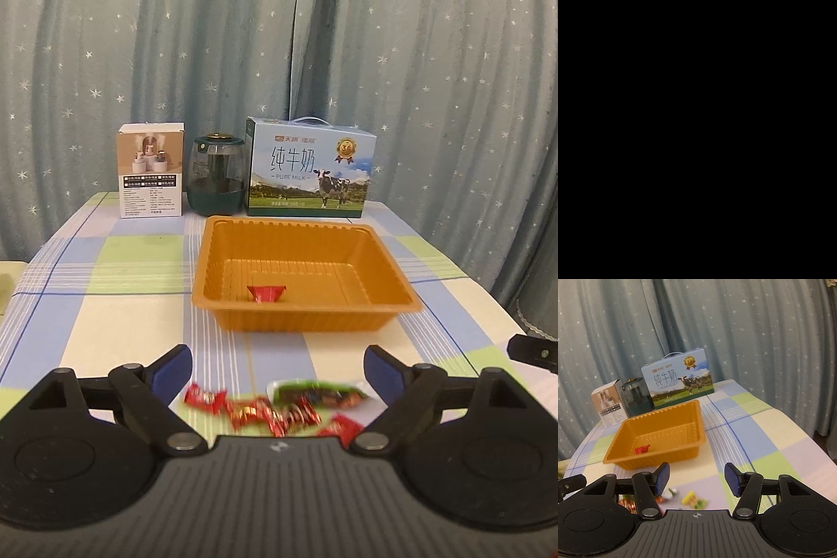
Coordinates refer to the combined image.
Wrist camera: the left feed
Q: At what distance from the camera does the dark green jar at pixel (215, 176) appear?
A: 24.3 inches.
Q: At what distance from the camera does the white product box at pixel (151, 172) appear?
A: 22.8 inches.
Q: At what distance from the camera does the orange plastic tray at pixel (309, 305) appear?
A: 13.8 inches.
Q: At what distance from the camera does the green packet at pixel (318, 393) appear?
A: 11.6 inches.
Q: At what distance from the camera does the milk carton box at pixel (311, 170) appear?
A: 25.8 inches.
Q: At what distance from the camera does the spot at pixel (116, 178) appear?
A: 30.4 inches.
